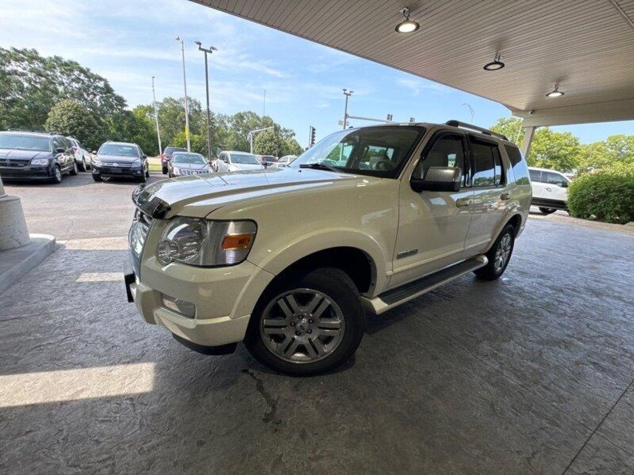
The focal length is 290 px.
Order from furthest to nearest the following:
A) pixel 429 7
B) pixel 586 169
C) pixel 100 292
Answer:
pixel 586 169 > pixel 429 7 > pixel 100 292

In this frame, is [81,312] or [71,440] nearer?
[71,440]

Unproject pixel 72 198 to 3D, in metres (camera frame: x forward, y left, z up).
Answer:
(7.87, 6.66, 1.06)

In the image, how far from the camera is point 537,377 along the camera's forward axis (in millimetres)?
2172

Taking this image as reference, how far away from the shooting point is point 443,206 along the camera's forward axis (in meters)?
2.53

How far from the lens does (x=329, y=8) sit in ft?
18.4

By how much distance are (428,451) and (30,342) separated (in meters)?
2.92

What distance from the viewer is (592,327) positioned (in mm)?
2980

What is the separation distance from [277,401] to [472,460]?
44.0 inches

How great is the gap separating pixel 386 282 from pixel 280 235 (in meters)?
1.05

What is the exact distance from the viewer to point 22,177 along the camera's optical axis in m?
8.81

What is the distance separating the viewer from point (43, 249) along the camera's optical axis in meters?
3.81

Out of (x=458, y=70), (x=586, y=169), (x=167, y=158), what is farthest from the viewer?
(x=586, y=169)

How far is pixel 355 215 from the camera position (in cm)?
192

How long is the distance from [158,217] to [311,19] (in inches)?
250

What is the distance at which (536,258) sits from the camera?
17.6 feet

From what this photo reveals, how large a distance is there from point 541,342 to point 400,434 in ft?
6.17

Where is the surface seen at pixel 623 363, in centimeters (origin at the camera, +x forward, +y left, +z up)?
(243, -259, -106)

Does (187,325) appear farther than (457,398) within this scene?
No

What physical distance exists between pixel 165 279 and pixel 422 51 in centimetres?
841

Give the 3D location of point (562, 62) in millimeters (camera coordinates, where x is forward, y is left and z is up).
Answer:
(7395, -6298, 4502)

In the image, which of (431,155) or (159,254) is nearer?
(159,254)

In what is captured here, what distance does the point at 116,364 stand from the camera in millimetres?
2064
